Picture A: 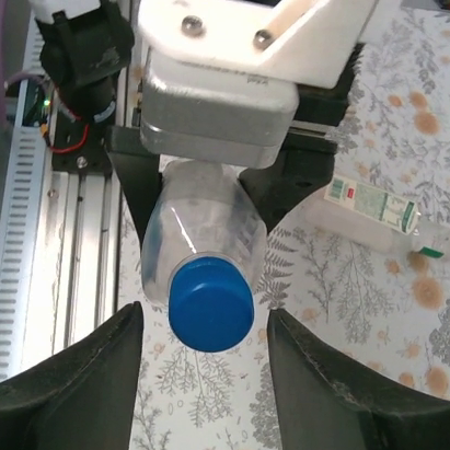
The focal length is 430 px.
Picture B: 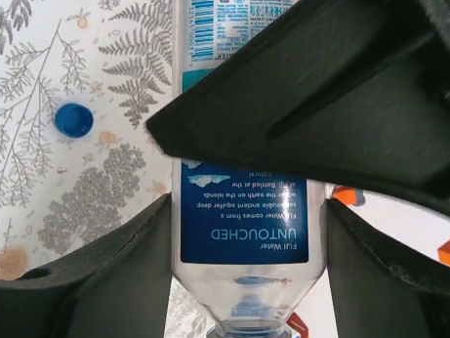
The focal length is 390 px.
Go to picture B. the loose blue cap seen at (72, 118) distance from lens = 35.0 cm
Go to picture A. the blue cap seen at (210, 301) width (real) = 3.0 cm
